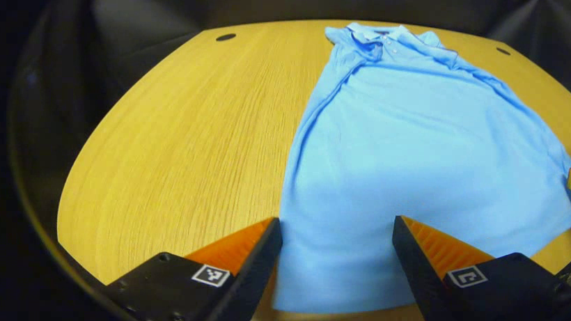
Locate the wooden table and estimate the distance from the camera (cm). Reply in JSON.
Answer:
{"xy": [188, 134], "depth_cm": 24.5}

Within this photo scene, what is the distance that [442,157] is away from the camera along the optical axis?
0.17 m

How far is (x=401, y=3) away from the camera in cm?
41.8

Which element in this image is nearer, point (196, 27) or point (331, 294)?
point (331, 294)

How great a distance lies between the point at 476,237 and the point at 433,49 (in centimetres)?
37.5

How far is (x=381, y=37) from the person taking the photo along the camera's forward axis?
379 mm

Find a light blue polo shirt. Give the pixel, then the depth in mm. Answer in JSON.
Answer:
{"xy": [411, 156], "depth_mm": 178}

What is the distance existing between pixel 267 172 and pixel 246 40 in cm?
40.2

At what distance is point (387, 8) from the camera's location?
1.450 ft

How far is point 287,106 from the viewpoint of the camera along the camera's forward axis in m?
0.25

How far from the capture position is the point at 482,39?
1.318 feet

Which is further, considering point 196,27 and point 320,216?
point 196,27

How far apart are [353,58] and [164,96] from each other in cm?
31.1

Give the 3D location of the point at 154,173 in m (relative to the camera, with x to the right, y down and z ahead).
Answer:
(-0.144, 0.021, 0.213)

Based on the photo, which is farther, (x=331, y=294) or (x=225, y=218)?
(x=225, y=218)

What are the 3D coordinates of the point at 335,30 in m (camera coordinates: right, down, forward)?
(0.096, -0.325, 0.407)

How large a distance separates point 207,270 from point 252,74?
1.020 ft

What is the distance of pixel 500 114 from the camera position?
7.32 inches

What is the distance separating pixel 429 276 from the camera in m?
0.07
